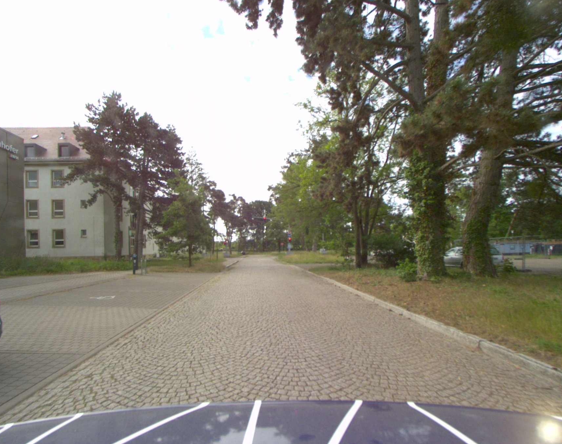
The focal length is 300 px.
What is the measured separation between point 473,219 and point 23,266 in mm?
23385

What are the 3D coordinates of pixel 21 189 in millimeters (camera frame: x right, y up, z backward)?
(-19455, 2386, -21179)

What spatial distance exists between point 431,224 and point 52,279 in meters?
18.1

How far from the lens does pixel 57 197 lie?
108 ft

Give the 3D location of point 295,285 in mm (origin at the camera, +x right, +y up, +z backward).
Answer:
(612, -2881, -13347)

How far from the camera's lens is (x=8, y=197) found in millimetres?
20031

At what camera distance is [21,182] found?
21.3 meters

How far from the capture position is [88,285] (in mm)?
12804

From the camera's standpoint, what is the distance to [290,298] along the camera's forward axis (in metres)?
9.62

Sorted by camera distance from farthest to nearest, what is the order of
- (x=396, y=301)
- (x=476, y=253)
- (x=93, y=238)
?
(x=93, y=238), (x=476, y=253), (x=396, y=301)

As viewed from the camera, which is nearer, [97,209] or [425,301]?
[425,301]

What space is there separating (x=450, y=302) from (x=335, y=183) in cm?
626

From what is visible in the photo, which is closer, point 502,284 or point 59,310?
point 59,310

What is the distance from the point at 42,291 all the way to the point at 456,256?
70.5 feet

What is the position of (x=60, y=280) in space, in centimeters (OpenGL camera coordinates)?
(-1185, -313, -1487)

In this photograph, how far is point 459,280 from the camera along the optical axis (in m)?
9.92

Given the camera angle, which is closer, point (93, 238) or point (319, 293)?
point (319, 293)

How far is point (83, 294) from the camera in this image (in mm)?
10396

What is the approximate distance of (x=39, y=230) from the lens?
32349mm

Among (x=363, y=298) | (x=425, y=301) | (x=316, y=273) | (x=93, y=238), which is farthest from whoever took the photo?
(x=93, y=238)

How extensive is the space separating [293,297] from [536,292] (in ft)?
21.7

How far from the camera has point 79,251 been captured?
33012 millimetres

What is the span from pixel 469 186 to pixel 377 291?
284 inches
